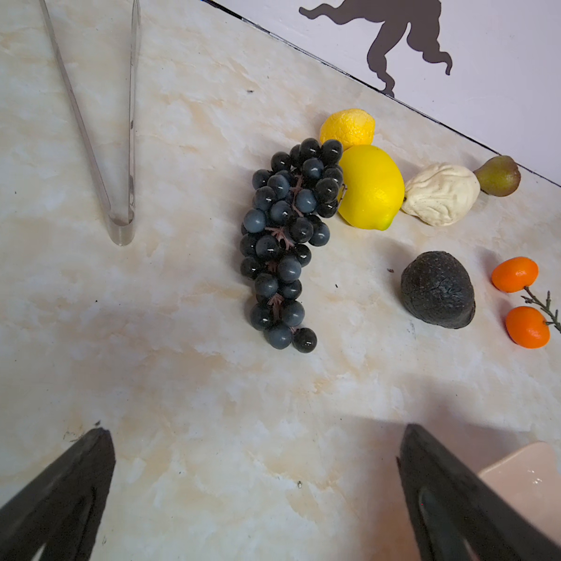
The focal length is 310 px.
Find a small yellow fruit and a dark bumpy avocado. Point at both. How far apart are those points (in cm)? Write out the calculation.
Small yellow fruit: at (374, 182), depth ≈ 28.0 cm
Dark bumpy avocado: at (436, 287), depth ≈ 26.6 cm
Offset in the image plane ≈ 9.9 cm
Depth offset = 28.0 - 26.6 = 1.4 cm
Total distance = √(offset in the image plane² + depth offset²) = √(9.9² + 1.4²) = 10.0 cm
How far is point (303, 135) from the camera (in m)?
0.360
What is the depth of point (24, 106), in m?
0.243
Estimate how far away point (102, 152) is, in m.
0.252
